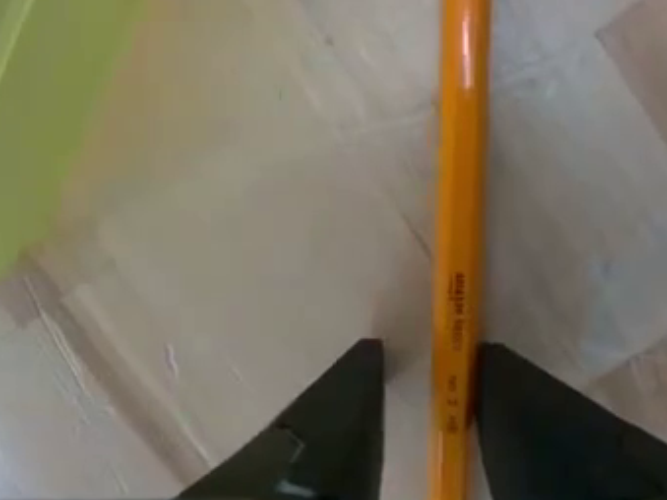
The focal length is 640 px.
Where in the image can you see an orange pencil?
(459, 132)

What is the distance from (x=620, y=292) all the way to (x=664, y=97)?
22 mm

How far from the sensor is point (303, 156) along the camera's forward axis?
75 millimetres

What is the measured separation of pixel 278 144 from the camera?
75 mm

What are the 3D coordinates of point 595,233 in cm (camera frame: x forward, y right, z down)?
(6.9, 2.9, -0.2)

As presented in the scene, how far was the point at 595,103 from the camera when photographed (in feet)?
0.220

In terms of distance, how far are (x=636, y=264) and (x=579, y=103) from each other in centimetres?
1.9

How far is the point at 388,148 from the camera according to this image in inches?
3.05

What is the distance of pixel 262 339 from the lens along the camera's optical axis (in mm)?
80

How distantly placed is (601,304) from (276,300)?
0.127 feet

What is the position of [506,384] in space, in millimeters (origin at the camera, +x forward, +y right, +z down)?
(66, 18, 14)

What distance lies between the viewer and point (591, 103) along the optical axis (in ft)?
0.220

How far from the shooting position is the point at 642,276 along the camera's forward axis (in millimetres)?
69

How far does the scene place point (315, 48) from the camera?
0.073 m
